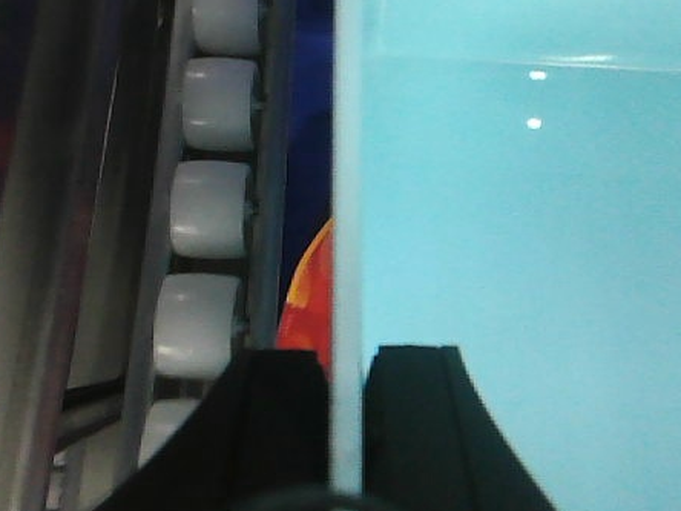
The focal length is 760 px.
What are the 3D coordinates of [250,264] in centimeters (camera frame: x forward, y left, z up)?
(24.0, 2.9, -0.3)

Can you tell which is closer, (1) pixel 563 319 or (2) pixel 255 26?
(1) pixel 563 319

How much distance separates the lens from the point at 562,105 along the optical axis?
0.225 meters

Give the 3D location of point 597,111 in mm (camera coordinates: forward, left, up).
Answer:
(224, -76, 43)

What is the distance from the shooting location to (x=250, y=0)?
9.82 inches

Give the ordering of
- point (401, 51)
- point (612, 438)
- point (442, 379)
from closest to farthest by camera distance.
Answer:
point (442, 379) < point (612, 438) < point (401, 51)

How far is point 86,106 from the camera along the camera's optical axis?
0.816 ft

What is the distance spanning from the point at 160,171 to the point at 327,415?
168 millimetres

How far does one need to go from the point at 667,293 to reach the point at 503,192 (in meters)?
0.052

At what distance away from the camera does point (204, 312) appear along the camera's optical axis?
0.228 m

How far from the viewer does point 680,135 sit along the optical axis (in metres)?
0.224

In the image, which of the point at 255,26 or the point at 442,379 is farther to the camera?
the point at 255,26

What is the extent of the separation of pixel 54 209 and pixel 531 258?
0.146 m

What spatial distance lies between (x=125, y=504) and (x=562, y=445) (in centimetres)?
15.7

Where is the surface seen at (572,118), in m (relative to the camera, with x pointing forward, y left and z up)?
(0.223, -0.069, 0.041)

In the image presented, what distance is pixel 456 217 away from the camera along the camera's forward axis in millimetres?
219

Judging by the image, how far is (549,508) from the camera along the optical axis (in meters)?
0.079

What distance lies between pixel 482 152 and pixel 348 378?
0.145 m

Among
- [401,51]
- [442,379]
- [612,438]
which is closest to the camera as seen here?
[442,379]

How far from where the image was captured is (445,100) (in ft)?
0.764

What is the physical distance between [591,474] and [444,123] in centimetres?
10.6

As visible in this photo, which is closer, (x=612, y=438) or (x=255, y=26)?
(x=612, y=438)

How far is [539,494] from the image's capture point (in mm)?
80
